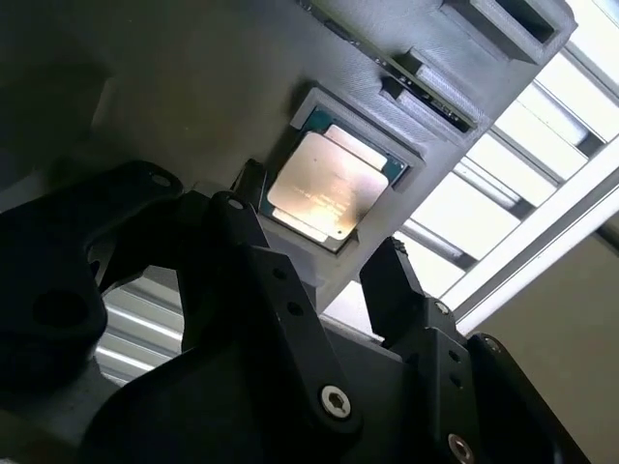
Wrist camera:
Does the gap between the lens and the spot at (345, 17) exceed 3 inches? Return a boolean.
true
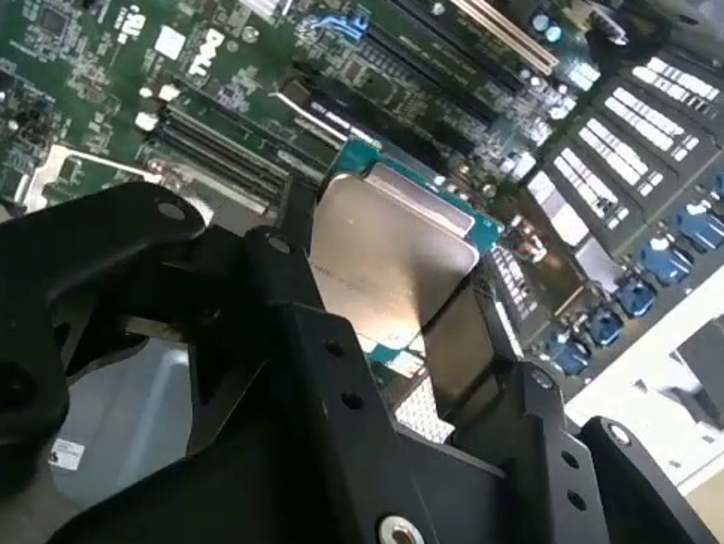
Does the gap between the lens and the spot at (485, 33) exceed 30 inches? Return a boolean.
false
